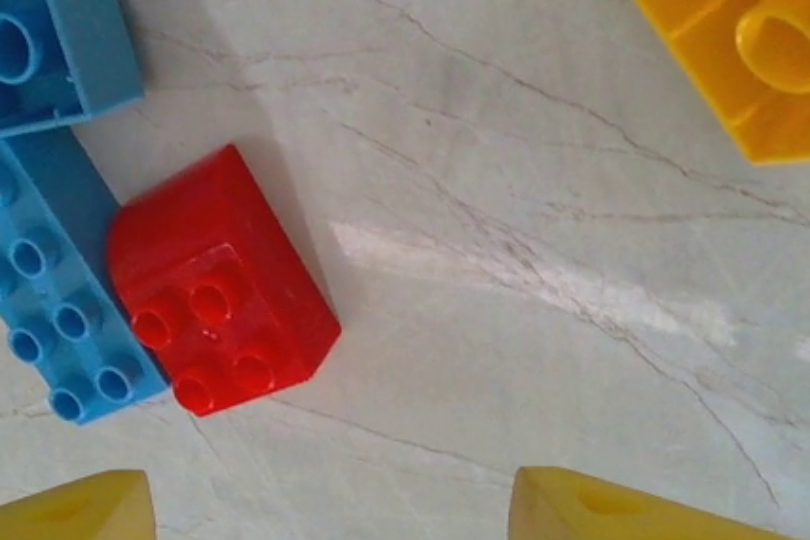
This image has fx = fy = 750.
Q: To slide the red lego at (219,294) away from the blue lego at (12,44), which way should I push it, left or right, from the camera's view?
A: right
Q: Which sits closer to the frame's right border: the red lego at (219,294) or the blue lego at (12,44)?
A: the red lego
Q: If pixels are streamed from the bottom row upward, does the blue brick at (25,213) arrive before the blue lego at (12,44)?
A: yes
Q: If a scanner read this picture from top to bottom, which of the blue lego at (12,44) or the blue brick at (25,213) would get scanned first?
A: the blue lego
